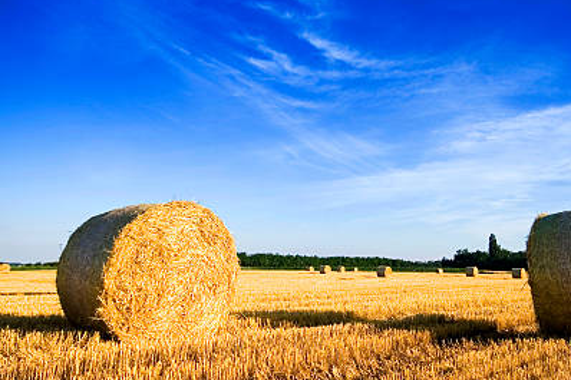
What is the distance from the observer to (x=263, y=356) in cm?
576

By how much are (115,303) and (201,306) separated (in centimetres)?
150

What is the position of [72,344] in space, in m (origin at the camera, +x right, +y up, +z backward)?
(-2.33, -1.70, -6.57)

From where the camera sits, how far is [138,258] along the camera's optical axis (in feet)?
26.2

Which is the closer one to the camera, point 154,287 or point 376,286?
point 154,287

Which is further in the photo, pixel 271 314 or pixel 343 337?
pixel 271 314

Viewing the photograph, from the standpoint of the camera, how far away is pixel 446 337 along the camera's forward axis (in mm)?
7354

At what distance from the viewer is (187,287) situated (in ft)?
28.0

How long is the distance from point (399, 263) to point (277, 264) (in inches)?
631

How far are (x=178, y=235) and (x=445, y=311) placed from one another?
4.99 metres

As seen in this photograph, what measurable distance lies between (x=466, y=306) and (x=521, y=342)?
4450mm

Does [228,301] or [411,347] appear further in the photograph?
[228,301]

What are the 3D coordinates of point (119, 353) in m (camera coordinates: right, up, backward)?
(-1.73, -1.72, -6.25)

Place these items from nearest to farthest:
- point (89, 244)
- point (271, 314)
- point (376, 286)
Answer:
point (89, 244)
point (271, 314)
point (376, 286)

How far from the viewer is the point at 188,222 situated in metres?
8.78

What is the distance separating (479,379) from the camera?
4893 mm

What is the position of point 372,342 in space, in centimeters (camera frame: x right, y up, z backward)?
(99, -173, -653)

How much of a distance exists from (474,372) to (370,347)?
4.76 ft

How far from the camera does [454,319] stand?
8.93 m

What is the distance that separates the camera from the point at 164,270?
8.24 metres

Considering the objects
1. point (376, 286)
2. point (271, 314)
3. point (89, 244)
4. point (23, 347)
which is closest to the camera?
point (23, 347)

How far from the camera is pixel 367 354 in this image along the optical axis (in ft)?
20.0

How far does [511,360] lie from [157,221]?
5.03 metres
